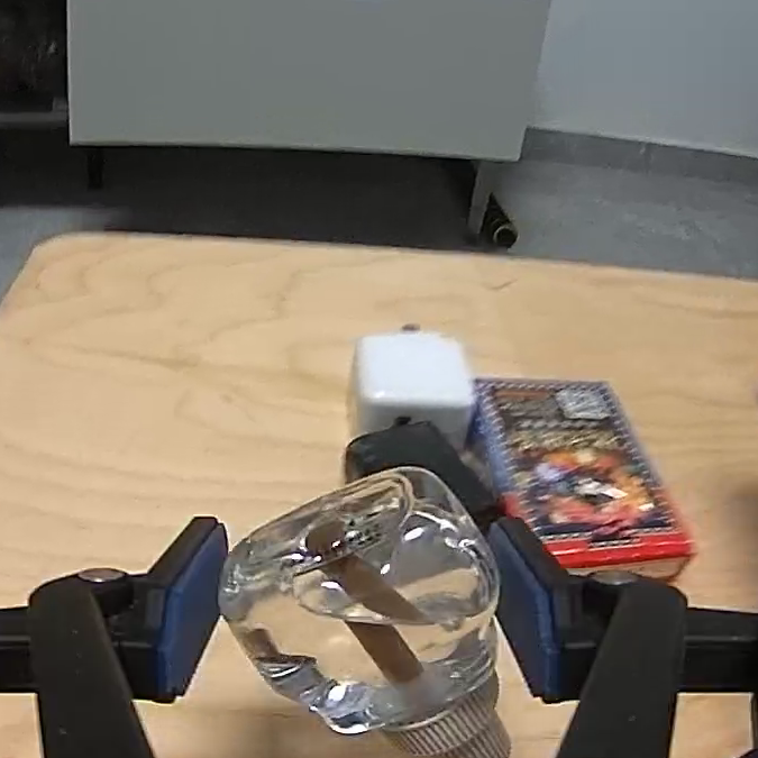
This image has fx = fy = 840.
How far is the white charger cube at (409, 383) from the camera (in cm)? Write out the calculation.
Real size ≈ 4.3 cm
Opposite edges: (352, 377), (473, 391)
Size in pixels = sqrt((473 - 352)^2 + (391 - 377)^2) = 122 px
Depth = focal length * real size / size in pixels = 840 * 4.3 / 122 = 29.6 cm
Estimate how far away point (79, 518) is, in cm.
25.9
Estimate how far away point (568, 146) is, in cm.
164.6
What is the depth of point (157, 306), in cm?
36.6
